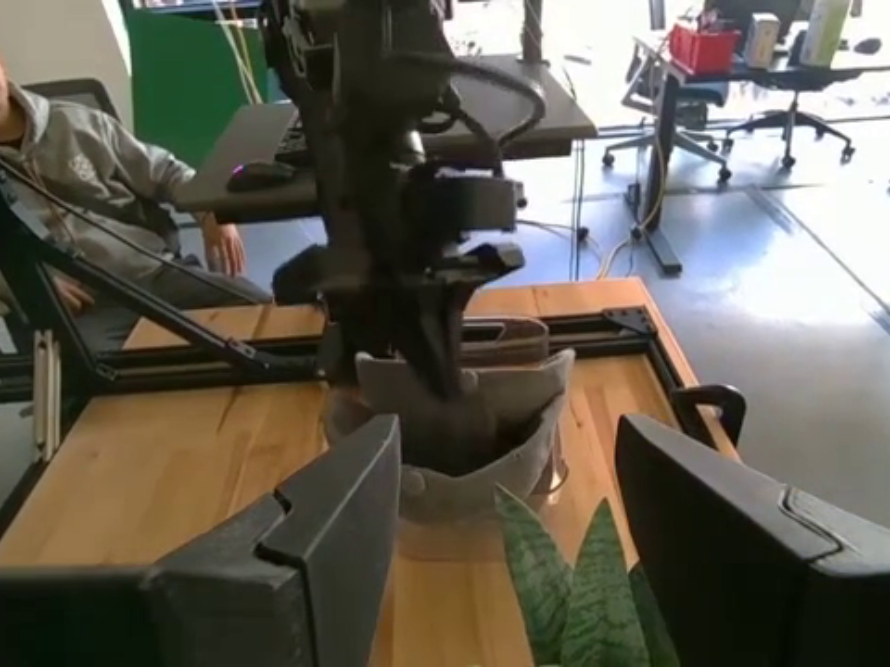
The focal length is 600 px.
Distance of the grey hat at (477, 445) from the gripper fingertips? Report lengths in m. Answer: Looks like 0.328 m.
